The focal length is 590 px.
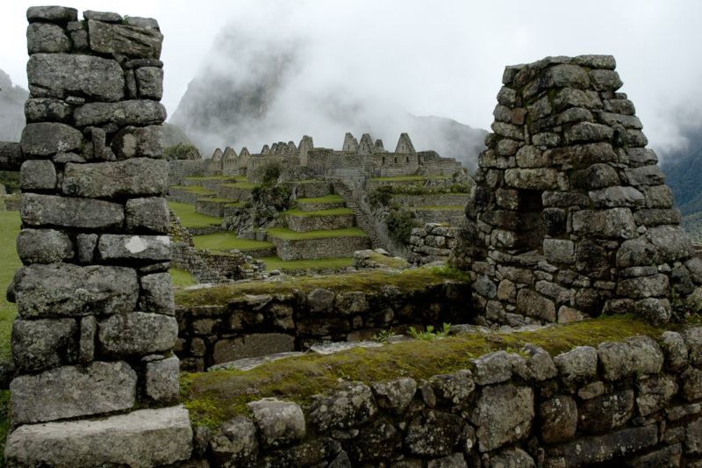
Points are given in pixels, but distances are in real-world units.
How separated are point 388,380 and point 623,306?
2800 millimetres

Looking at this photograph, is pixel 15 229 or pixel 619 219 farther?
pixel 15 229

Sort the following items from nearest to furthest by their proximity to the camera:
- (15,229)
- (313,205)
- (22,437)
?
(22,437), (15,229), (313,205)

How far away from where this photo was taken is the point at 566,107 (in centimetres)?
609

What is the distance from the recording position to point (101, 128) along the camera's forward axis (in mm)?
3596

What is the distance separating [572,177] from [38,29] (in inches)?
191

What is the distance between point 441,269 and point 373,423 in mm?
4171

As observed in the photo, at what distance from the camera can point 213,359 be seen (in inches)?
237

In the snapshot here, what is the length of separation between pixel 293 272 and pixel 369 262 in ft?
68.6

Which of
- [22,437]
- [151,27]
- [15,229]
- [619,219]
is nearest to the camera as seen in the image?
[22,437]

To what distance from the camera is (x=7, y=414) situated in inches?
144

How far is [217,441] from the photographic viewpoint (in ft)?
11.0

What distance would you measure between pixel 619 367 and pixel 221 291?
387 cm

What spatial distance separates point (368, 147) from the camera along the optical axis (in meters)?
58.0

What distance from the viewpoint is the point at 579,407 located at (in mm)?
4551

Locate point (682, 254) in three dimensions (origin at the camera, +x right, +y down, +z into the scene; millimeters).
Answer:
(3170, 193, 5656)

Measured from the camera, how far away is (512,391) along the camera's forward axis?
4.25 metres

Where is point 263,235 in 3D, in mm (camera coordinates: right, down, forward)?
(-6246, 126, 42281)

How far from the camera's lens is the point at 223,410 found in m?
3.58

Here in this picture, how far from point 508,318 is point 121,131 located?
16.0 feet

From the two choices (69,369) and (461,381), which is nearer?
(69,369)

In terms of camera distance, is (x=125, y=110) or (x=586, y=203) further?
(x=586, y=203)

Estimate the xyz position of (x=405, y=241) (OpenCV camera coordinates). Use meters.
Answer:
(3.73, 0.54, 40.16)
